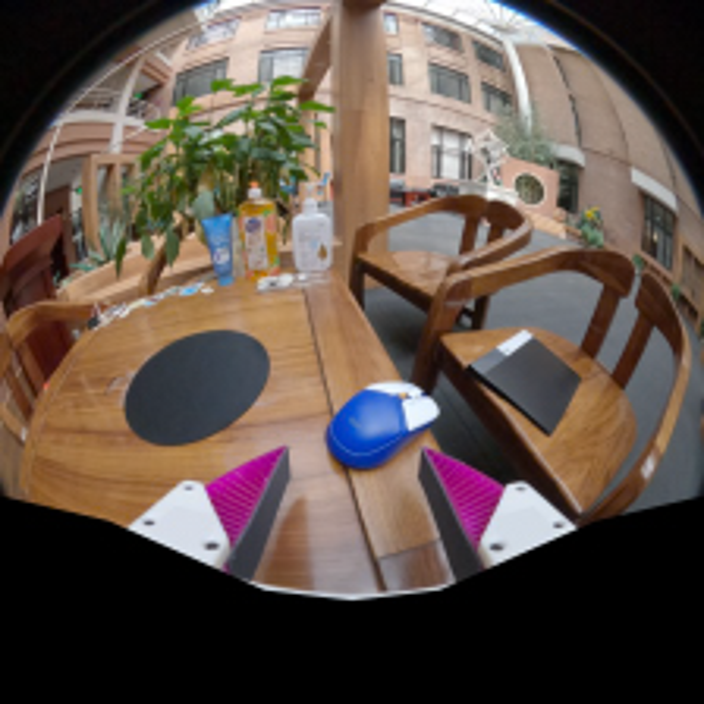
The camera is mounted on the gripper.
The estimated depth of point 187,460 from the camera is 8.4 in.
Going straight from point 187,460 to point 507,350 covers 26.3 in.
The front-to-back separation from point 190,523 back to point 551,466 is 11.0 in.
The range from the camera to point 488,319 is 63.8 in.
